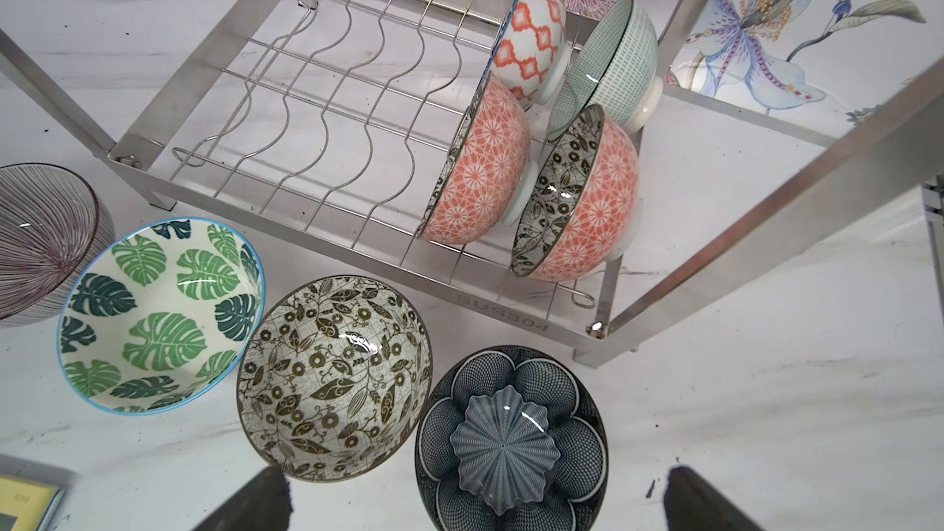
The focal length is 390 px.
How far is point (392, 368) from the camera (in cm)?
28.2
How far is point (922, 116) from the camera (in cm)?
9.0
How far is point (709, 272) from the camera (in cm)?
16.2
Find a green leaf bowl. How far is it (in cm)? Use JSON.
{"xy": [167, 301], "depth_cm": 28.8}
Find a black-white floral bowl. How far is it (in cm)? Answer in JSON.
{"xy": [509, 440], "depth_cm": 26.8}
